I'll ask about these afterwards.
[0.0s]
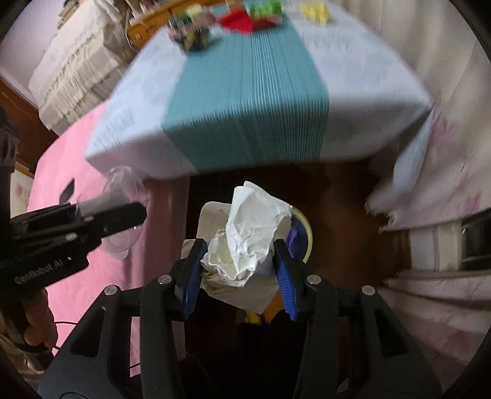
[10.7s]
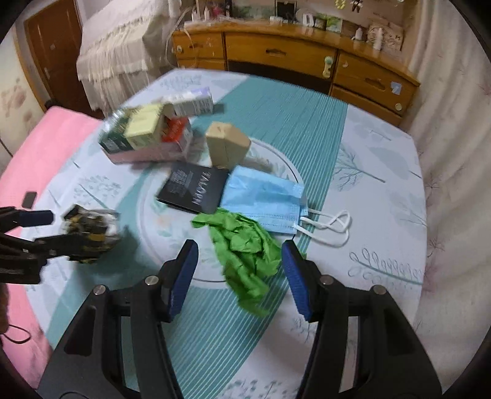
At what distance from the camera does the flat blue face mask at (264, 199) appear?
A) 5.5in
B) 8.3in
B)

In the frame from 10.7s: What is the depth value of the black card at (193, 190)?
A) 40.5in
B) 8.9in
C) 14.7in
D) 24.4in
B)

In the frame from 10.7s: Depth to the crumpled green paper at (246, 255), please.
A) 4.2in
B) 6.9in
B)

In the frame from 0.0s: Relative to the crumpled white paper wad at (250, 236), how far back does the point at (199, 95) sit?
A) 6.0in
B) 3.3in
A)

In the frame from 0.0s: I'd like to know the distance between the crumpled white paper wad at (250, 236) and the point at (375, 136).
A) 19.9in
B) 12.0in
B)

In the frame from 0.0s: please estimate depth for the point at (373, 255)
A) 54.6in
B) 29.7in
B)

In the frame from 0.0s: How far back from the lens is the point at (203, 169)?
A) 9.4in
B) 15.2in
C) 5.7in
B)

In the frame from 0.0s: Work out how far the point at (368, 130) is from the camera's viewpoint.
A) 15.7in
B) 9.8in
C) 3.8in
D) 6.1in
B)

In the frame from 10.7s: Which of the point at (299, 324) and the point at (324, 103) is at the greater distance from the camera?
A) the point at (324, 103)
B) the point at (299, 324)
A)

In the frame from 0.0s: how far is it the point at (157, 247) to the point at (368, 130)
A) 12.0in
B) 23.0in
B)

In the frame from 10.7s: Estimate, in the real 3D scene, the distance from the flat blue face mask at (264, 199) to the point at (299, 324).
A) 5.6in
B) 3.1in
A)

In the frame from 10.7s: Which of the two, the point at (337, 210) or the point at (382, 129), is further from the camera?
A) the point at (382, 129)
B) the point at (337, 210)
A)

